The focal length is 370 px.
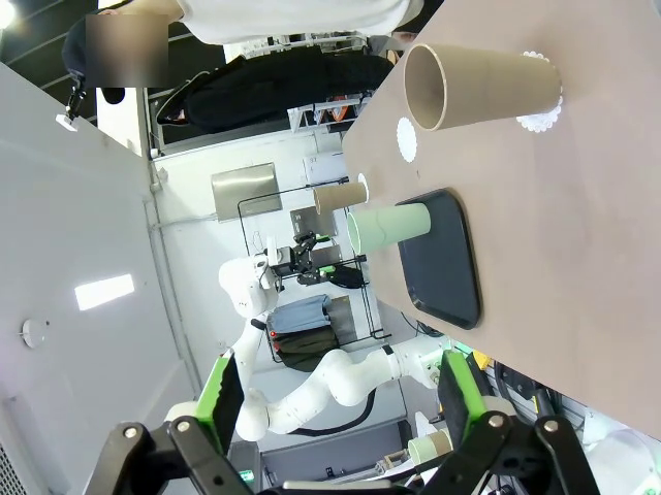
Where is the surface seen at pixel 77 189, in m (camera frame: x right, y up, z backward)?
(-2.048, 0.533, -2.470)

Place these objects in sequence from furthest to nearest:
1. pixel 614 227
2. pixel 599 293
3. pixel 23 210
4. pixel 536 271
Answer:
pixel 23 210, pixel 536 271, pixel 599 293, pixel 614 227

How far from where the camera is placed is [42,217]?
1.943 m

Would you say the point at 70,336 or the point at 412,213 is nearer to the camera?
the point at 412,213

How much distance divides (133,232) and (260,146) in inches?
70.18

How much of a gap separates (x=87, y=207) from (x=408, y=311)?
280.8cm

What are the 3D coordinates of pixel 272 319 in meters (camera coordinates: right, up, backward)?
(-0.715, -0.741, -4.266)

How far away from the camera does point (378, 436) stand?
464.4 cm

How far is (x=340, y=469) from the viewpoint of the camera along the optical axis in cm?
464.8

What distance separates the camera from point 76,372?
2002 millimetres

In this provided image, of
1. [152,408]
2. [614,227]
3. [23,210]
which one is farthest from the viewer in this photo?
[152,408]

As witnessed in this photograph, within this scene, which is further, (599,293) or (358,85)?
(358,85)

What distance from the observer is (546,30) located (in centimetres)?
30.4

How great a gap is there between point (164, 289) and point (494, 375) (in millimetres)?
4038

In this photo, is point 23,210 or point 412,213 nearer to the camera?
point 412,213

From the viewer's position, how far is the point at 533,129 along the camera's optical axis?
38.4 centimetres

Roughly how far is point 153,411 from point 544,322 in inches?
139.11

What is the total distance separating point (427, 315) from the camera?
0.871 metres

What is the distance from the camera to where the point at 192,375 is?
14.246 feet

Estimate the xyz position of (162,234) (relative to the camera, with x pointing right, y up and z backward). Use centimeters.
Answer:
(-210.5, 26.0, -427.0)

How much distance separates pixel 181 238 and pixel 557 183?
4.455m

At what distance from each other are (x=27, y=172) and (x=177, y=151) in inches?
102.00

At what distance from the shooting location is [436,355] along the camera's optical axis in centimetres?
111.3
